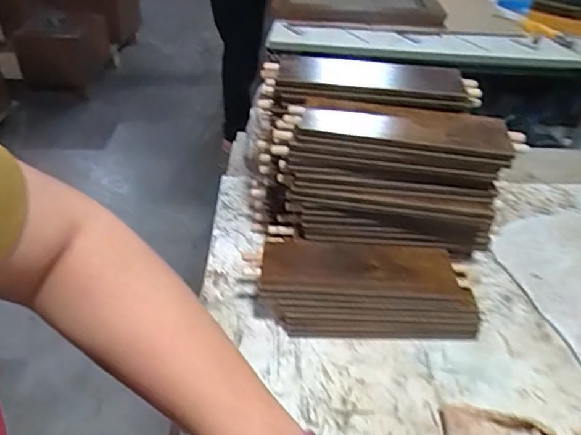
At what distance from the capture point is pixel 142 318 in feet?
0.93

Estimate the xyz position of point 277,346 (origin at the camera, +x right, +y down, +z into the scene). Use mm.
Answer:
(-13, 124, 470)

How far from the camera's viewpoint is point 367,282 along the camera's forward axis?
0.45 meters

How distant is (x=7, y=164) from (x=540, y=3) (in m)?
1.47

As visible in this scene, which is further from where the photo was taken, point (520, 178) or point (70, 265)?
point (520, 178)

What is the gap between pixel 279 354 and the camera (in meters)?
0.46

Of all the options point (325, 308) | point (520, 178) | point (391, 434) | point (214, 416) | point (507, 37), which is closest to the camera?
point (214, 416)

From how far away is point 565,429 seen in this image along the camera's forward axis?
0.41 metres

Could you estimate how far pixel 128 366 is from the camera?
0.28m

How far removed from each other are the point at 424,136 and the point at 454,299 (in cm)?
15.1

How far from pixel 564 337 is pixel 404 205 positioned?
0.693 feet

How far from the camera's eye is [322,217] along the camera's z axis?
0.48 m

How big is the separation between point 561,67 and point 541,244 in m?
0.82

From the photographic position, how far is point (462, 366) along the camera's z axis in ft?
1.50

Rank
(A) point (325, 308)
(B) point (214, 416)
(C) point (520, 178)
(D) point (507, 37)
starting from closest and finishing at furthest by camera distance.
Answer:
(B) point (214, 416), (A) point (325, 308), (C) point (520, 178), (D) point (507, 37)

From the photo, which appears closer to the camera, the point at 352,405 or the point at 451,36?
the point at 352,405

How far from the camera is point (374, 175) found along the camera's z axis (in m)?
0.44

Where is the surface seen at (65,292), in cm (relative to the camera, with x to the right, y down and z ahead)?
(-13.1, 4.4, 28.5)

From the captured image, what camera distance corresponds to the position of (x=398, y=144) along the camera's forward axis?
1.380 ft

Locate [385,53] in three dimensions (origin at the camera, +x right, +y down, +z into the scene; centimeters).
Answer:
(26.9, -46.6, 139.6)

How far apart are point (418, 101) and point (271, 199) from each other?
19.6 cm

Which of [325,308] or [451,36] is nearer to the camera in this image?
[325,308]

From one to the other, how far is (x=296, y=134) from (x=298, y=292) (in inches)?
5.73
